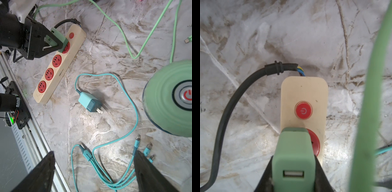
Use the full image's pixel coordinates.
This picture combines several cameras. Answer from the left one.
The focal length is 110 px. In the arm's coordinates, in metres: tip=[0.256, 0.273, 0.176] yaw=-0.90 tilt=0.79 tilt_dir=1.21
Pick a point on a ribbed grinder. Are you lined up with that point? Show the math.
Ribbed grinder: at (162, 106)
Where the gripper would land, going straight down: (126, 135)
Offset right in the image ≈ 0.058 m
Offset up in the image ≈ 0.043 m
Image right, in the arm's axes = (cos(yaw), sin(yaw)) = (cos(-0.90), sin(-0.90)) = (0.622, -0.783)
Image up, in the arm's axes = (-sin(yaw), cos(yaw)) = (0.783, 0.622)
Move = offset right * image right + offset up * image up = 0.058 * (0.622, -0.783) + 0.043 * (0.783, 0.622) = (0.070, -0.019) m
Target = tip + move = (0.256, 0.273) + (0.070, -0.019) = (0.326, 0.254) m
Distance to move = sqrt(0.070^2 + (-0.019)^2) = 0.073 m
Lined up (within 0.02 m)? 0.073 >= 0.02, so no
